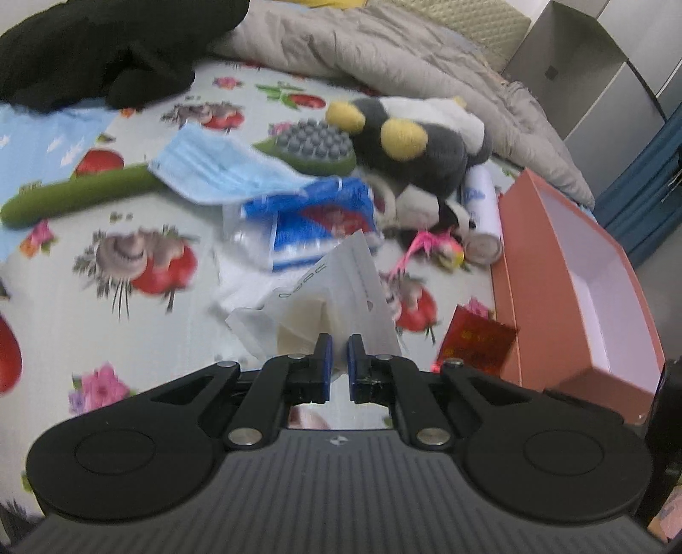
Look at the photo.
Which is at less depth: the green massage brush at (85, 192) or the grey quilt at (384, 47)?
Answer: the green massage brush
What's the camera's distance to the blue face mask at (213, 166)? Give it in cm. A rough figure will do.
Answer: 31 cm.
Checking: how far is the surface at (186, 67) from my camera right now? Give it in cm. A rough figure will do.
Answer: About 39 cm.
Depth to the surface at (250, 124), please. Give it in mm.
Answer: The camera is 411 mm from the surface at (250, 124).
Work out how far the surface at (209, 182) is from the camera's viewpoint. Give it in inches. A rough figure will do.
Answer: I'd say 12 in.
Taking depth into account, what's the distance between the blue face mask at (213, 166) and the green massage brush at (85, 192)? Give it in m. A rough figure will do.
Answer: About 0.14 m.
